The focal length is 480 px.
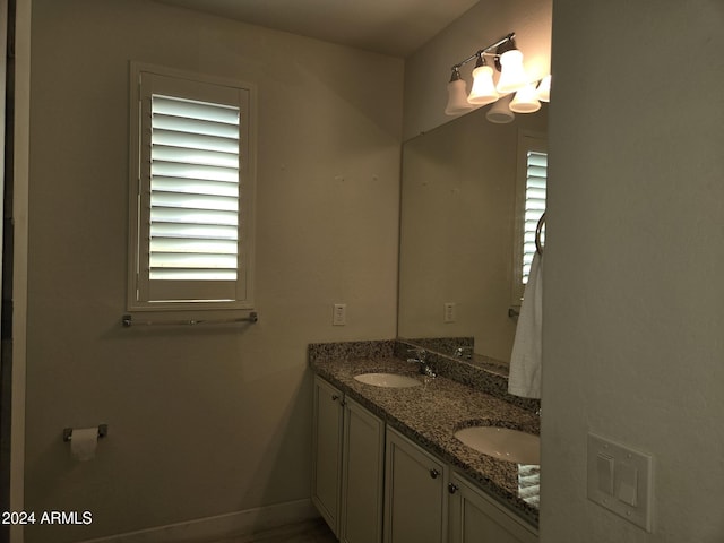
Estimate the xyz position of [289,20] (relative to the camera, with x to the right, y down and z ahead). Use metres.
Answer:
(-0.36, -1.24, 2.40)

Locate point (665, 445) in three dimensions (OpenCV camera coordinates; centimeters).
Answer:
(42, 24, 68)

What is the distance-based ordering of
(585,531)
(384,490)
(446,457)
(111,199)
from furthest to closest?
(111,199)
(384,490)
(446,457)
(585,531)

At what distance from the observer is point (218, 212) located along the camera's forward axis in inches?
92.7

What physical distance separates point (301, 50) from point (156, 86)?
771mm

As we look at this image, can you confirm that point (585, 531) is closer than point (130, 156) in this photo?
Yes

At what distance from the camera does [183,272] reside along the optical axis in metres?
2.30

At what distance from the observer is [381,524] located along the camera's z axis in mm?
1854

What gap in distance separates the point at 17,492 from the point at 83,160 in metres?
1.60

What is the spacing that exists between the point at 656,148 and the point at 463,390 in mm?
1574

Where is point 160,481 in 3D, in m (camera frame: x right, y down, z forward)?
(-0.97, 1.01, 2.33)

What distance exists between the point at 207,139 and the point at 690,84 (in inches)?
82.1

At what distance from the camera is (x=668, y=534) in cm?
67

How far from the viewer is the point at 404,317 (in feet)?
9.12

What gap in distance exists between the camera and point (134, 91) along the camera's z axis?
2.20 metres

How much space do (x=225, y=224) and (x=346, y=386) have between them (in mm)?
978

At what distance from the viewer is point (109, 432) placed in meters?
2.22

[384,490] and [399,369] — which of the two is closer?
[384,490]

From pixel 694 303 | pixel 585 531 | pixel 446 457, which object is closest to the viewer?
pixel 694 303

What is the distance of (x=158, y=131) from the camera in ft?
7.37

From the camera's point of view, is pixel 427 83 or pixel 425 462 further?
pixel 427 83

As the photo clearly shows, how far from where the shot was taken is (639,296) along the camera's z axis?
28.2 inches

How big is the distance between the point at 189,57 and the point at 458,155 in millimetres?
1383
